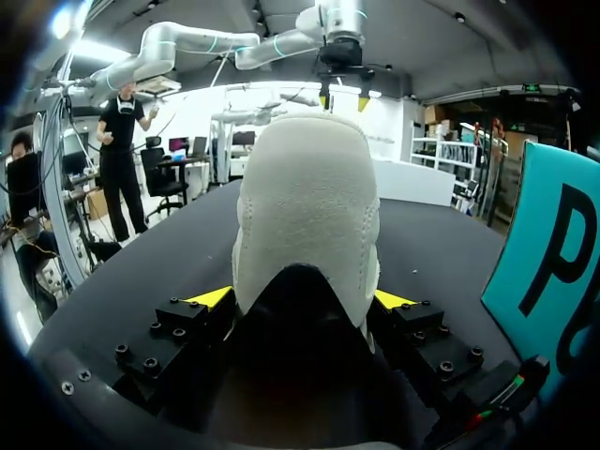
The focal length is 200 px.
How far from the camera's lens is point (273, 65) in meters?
3.617

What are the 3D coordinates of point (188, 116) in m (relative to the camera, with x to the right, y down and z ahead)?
(-2.810, -2.610, 3.885)

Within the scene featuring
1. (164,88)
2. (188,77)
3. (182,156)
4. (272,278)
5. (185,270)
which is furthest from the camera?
(188,77)

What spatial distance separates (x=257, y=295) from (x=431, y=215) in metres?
0.440

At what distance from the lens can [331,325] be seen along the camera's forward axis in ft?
0.223

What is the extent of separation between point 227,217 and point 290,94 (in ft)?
5.018

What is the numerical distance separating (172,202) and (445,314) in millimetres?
2992

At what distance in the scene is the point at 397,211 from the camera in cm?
38.4

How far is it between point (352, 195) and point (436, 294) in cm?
14.8

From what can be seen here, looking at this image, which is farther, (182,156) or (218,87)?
(218,87)

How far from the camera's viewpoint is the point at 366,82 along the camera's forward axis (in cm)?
34.1

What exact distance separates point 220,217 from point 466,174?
4.594 m

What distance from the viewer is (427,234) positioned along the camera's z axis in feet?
0.905

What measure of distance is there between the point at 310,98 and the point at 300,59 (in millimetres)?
3459

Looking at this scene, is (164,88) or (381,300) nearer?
(381,300)

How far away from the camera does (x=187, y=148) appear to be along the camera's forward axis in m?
3.687

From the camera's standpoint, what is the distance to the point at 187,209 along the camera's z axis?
325mm

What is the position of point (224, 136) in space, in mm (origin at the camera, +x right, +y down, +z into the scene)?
(-849, -936, 1940)

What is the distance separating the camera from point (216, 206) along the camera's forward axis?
347mm

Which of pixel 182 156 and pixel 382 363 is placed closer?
pixel 382 363

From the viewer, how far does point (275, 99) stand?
1.366m

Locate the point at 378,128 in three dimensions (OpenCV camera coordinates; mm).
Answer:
(1874, -2250, 4222)

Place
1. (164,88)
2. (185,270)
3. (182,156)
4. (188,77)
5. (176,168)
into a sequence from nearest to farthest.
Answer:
(185,270) → (182,156) → (176,168) → (164,88) → (188,77)
